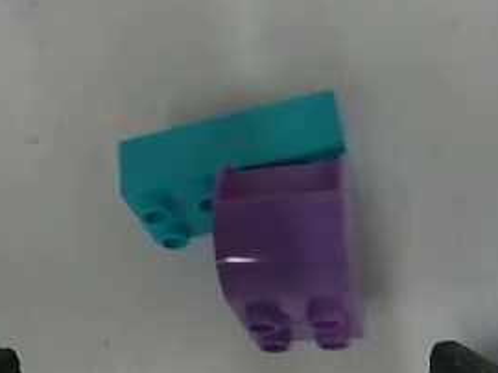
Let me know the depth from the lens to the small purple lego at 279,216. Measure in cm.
About 17.1 centimeters.
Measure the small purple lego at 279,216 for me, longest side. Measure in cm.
About 4.6 centimeters.
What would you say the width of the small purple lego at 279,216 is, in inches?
About 1.3 inches.
